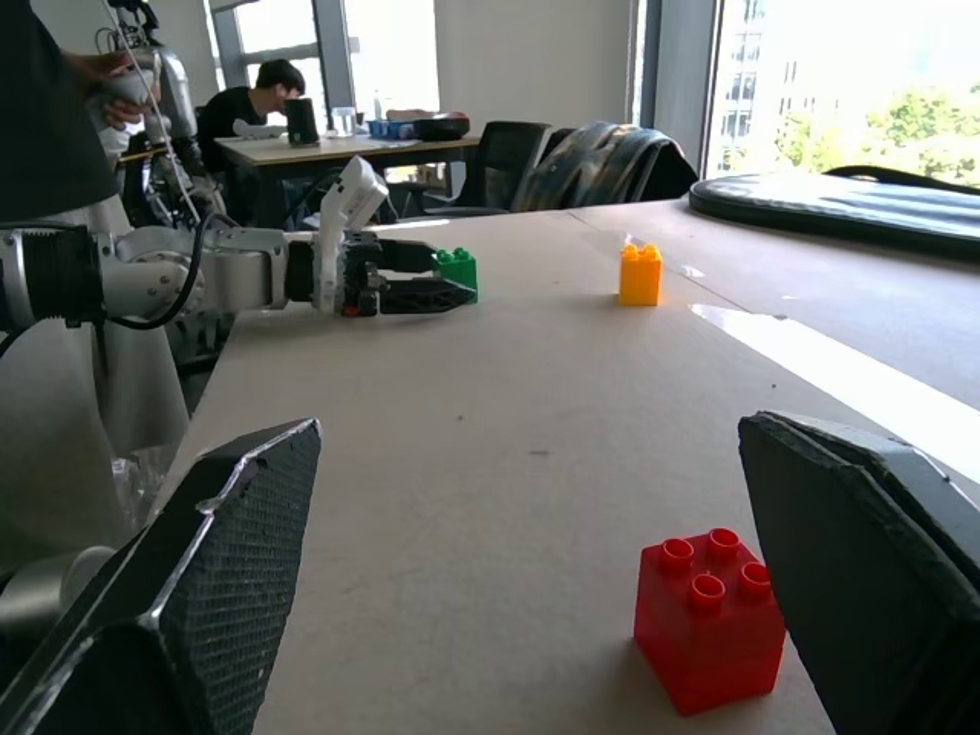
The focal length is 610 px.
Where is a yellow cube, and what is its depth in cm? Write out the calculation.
Location: (640, 267)
Opposite edges: (639, 304), (642, 246)
Size in the image = sqrt((642 - 639)^2 + (304 - 246)^2) = 58 px
Actual size: about 4.5 cm
Depth = focal length * actual size / size in the image = 610 * 4.5 / 58 = 47.3 cm
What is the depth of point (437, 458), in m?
0.298
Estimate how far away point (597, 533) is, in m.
0.244
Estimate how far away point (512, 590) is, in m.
0.220
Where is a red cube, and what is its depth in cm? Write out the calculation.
Location: (709, 631)
Opposite edges: (683, 540), (729, 702)
Size in the image = sqrt((729 - 683)^2 + (702 - 540)^2) = 168 px
Actual size: about 4.8 cm
Depth = focal length * actual size / size in the image = 610 * 4.8 / 168 = 17.4 cm
